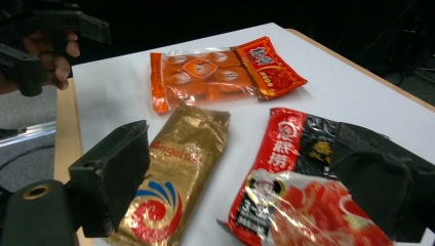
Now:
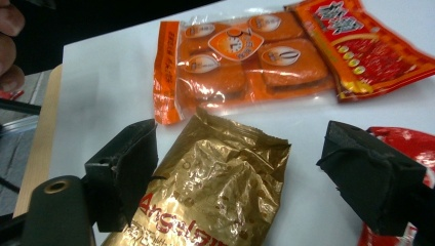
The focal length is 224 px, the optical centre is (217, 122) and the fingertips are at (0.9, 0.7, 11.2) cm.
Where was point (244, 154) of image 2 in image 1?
[207, 123]
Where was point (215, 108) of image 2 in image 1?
[189, 104]
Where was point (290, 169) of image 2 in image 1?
[232, 133]
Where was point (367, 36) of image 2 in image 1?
[275, 67]
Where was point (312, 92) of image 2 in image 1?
[244, 95]
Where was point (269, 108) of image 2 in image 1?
[221, 103]
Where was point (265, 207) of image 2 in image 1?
[219, 146]
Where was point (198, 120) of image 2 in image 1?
[180, 108]
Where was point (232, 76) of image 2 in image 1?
[199, 86]
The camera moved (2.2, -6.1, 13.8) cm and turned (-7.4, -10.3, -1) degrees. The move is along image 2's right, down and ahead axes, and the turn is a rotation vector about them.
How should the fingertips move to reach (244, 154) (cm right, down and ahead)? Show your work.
In image 1: (207, 123)
Lens distortion: small
Without the rotation = (207, 123) rotated by (7.4, 10.3, 1) degrees = (248, 94)
Shift in y = 94 - 154 = -60 px
Pixels from centre = 94 - 122 = -28 px
Depth = (focal length * move down - pixels from centre * move ahead) / shift = (224 * (-6.1) - (-28) * 13.8) / (-60) = (-1366.4 - (-386.4)) / (-60) = -980 / (-60) = 16.3 cm
Right of the camera = (x - centre x) * depth / focal length = (244 - 217) * 16.3 / 224 = 2.0 cm
Down from the camera = (y - centre y) * depth / focal length = (154 - 122) * 16.3 / 224 = 2.3 cm
From the fingertips = (right, down, depth) - fingertips = (2.0, 2.3, 16.3) - (0.9, 0.7, 11.2) = (1.1, 1.6, 5.1) cm
Between the fingers? no
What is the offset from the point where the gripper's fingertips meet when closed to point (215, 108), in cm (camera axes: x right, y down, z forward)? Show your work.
In image 1: (189, 104)
Lens distortion: small
Without the rotation = (189, 104) rotated by (7.4, 10.3, 1) degrees = (230, 74)
Shift in y = 74 - 108 = -34 px
Pixels from centre = 74 - 122 = -48 px
Depth = (focal length * move down - pixels from centre * move ahead) / shift = (224 * (-6.1) - (-48) * 13.8) / (-34) = (-1366.4 - (-662.4)) / (-34) = -704 / (-34) = 20.7 cm
Right of the camera = (x - centre x) * depth / focal length = (215 - 217) * 20.7 / 224 = -0.2 cm
Down from the camera = (y - centre y) * depth / focal length = (108 - 122) * 20.7 / 224 = -1.3 cm
From the fingertips = (right, down, depth) - fingertips = (-0.2, -1.3, 20.7) - (0.9, 0.7, 11.2) = (-1.1, -2.0, 9.5) cm
Between the fingers? no
